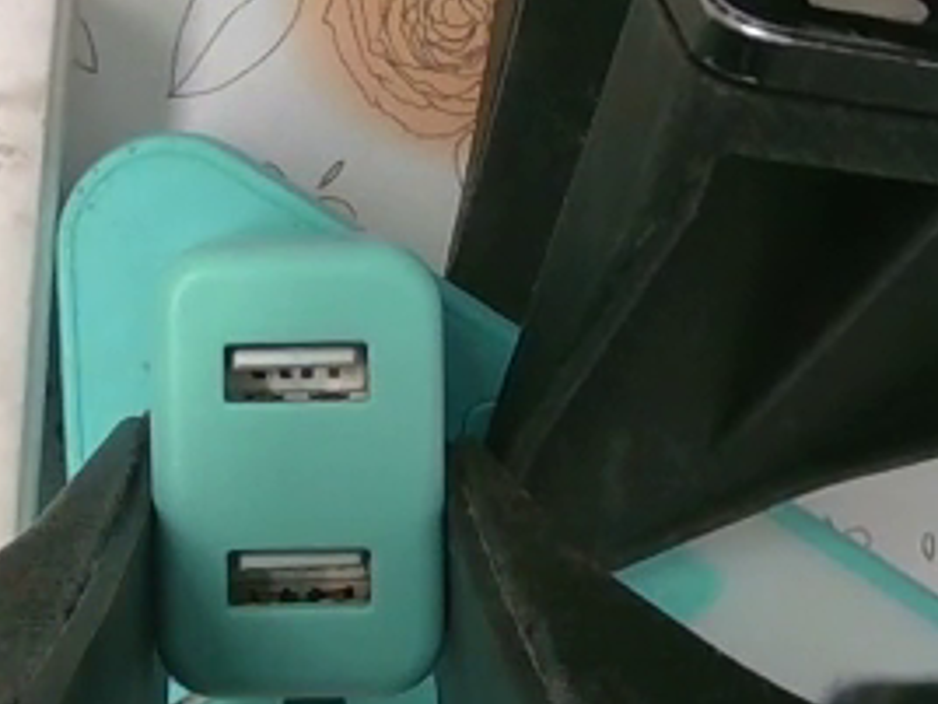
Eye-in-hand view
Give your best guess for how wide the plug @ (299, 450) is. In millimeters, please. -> 25 mm.
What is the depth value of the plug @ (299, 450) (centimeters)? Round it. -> 12 cm.
